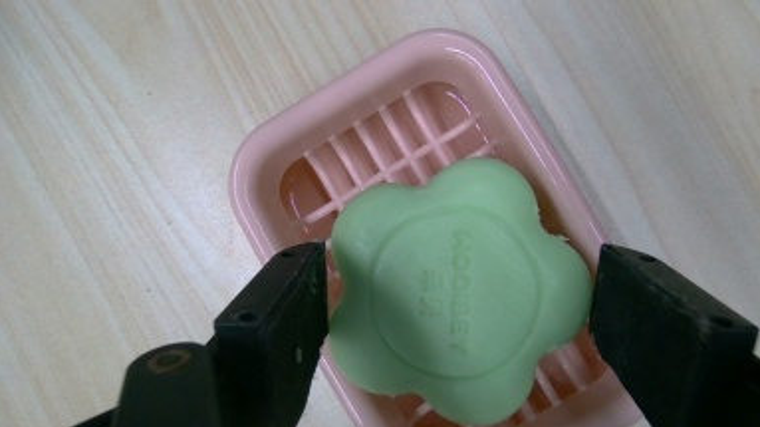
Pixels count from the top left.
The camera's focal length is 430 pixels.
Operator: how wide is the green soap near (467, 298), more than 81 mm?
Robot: No
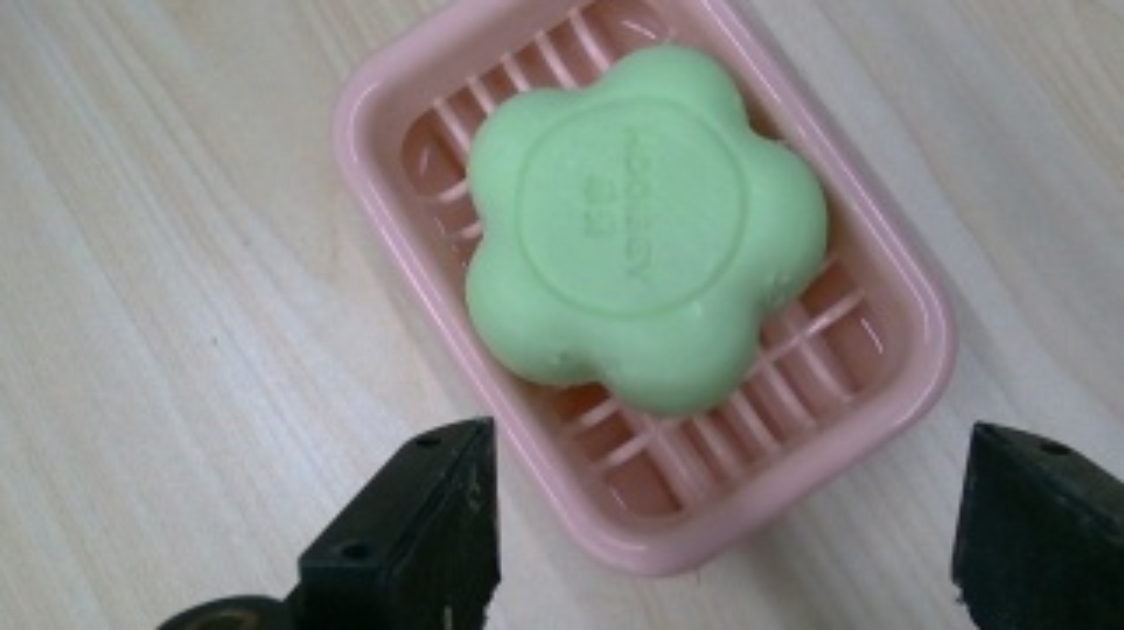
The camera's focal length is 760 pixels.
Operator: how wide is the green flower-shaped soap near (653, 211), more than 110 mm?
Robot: No
